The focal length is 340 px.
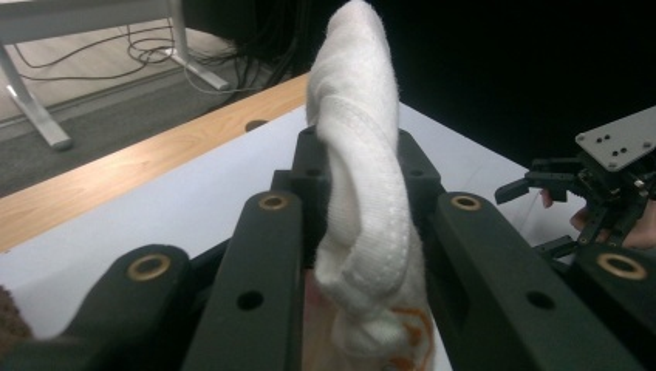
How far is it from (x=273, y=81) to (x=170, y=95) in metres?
0.525

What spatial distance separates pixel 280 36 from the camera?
5.942 feet

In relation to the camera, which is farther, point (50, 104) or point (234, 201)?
point (50, 104)

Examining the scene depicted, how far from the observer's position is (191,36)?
2.210m

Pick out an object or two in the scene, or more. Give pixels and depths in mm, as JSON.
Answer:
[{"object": "folded white cloth", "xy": [359, 178], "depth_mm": 82}]

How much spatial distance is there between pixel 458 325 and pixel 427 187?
0.117 ft

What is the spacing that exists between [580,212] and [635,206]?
0.059 m

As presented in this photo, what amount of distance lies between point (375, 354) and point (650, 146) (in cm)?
35.4

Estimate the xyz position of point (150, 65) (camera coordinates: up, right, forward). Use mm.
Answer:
(674, -994, 1871)

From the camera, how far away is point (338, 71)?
0.101 m

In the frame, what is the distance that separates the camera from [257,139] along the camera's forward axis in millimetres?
504

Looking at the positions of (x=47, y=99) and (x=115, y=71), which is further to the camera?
(x=115, y=71)

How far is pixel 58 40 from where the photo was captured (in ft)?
6.237

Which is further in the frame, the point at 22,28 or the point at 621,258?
the point at 22,28

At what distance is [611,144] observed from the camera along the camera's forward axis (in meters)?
0.310

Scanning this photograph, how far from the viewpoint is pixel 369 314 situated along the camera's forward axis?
0.255 feet

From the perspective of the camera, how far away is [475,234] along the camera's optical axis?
0.227 feet

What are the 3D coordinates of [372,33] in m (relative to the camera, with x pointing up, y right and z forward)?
(0.052, 0.015, 0.113)
